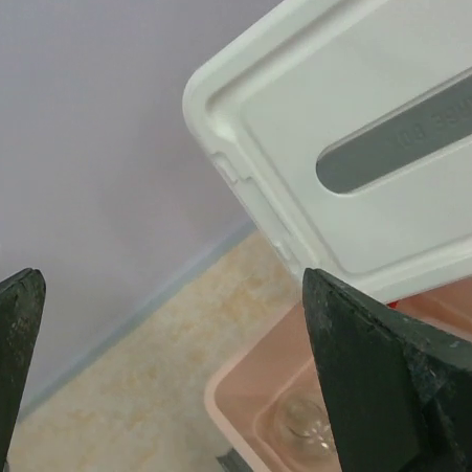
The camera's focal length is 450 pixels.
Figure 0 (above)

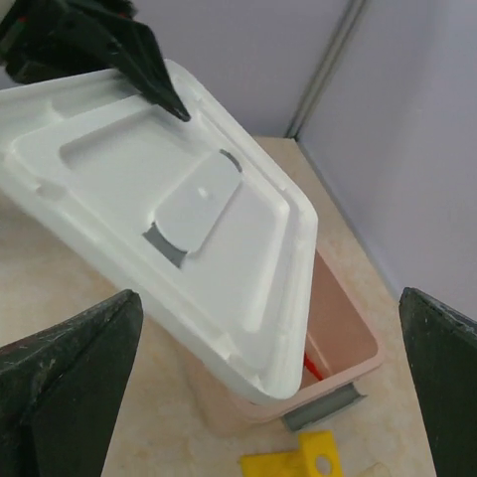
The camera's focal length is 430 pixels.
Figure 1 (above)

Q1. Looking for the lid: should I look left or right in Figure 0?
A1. right

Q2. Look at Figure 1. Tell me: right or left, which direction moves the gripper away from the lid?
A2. right

